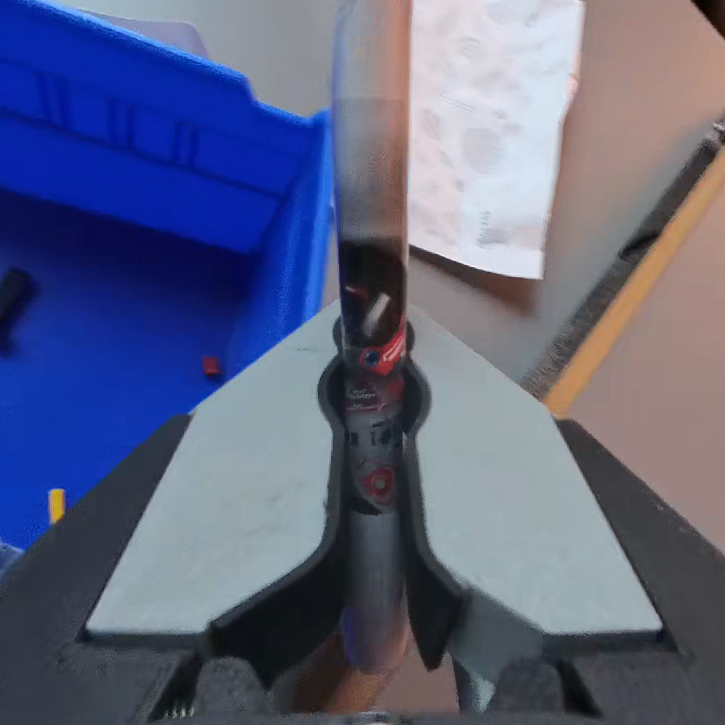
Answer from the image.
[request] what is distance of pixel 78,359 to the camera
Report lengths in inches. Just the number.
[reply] 10.1
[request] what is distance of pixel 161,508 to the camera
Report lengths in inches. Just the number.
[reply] 3.1
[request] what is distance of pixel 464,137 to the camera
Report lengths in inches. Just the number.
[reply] 14.3
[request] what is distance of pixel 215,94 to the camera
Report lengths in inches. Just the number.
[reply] 8.2
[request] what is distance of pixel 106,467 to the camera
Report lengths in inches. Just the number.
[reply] 9.8
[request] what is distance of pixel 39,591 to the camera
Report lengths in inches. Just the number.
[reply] 2.7
